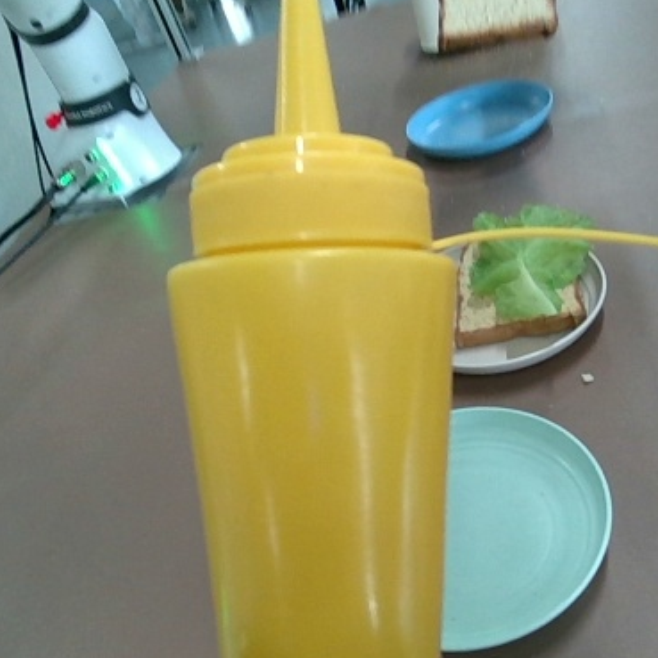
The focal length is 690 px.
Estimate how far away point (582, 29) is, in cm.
111.8
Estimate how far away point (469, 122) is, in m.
0.955
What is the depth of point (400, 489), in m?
0.095
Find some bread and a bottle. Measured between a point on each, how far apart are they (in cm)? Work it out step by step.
Bread: at (478, 16), depth ≈ 114.1 cm
Bottle: at (311, 309), depth ≈ 8.6 cm
Gap across the image ≈ 67.6 cm
Depth gap = 114.1 - 8.6 = 105.5 cm
Total distance = √(gap across the image² + depth gap²) = √(67.6² + 105.5²) = 125.3 cm
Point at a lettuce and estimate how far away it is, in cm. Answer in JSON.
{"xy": [518, 273], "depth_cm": 59.6}
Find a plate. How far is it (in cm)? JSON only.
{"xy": [528, 493], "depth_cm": 48.9}
